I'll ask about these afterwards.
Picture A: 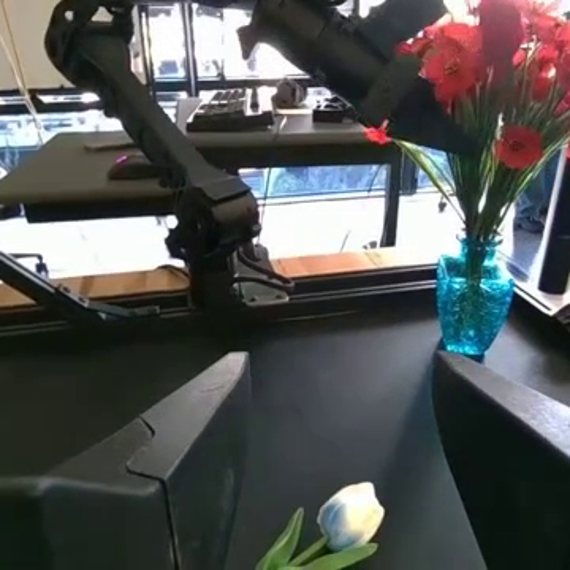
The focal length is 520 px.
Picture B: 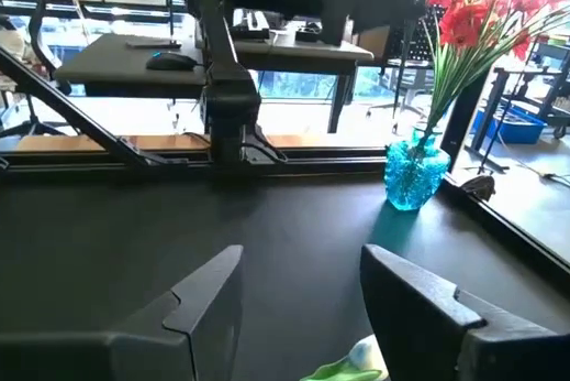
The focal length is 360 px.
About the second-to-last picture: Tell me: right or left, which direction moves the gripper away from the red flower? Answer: left
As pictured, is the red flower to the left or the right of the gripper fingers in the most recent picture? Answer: right
